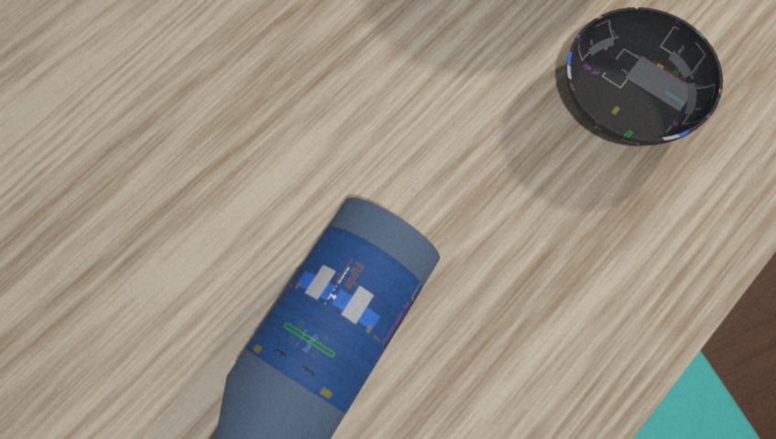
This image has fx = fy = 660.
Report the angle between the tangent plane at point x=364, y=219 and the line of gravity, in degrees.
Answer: approximately 72°
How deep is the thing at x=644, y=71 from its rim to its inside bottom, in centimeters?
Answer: approximately 1.8cm
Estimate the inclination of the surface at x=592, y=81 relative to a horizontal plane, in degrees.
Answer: approximately 0°
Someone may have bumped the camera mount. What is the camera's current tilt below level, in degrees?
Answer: approximately 71°
